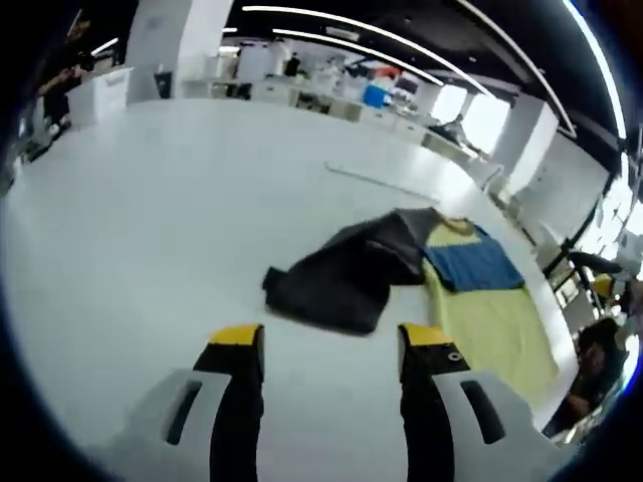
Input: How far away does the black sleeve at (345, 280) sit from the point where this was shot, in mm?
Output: Estimated at 212 millimeters.
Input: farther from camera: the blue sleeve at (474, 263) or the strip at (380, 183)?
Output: The strip, it's more distant.
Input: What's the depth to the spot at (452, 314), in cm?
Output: Its depth is about 22.5 centimeters.
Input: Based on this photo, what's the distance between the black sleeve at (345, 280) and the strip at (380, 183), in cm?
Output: 29.1 centimeters or so.
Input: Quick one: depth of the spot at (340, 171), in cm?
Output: Maybe 42.2 centimeters.
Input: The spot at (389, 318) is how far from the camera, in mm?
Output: Around 203 millimeters.
